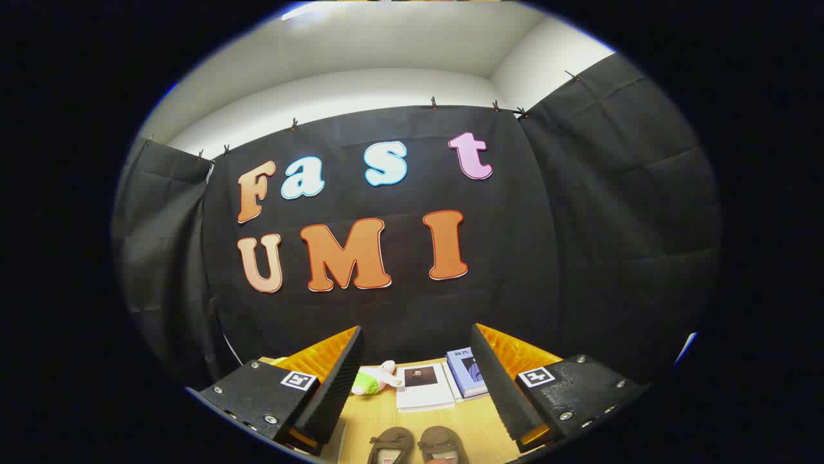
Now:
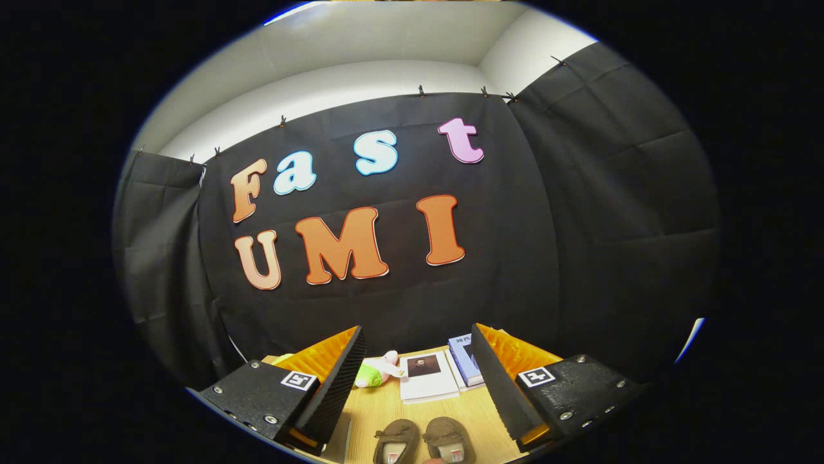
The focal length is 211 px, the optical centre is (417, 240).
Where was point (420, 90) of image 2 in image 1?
[432, 102]
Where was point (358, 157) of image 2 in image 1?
[367, 167]
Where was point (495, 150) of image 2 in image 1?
[503, 167]
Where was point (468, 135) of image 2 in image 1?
[478, 151]
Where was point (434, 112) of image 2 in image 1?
[445, 125]
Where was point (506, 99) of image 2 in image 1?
[517, 114]
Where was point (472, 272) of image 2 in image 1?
[473, 288]
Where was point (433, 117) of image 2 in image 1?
[444, 130]
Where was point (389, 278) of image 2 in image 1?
[391, 289]
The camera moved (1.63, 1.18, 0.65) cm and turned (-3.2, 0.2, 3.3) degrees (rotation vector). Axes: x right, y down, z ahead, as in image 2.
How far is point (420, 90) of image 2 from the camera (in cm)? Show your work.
In image 1: (432, 102)
Lens distortion: too large to triangulate
Estimated depth ≈ 91.7 cm
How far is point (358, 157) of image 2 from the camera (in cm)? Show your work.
In image 1: (367, 167)
Lens distortion: too large to triangulate
Estimated depth ≈ 84.2 cm
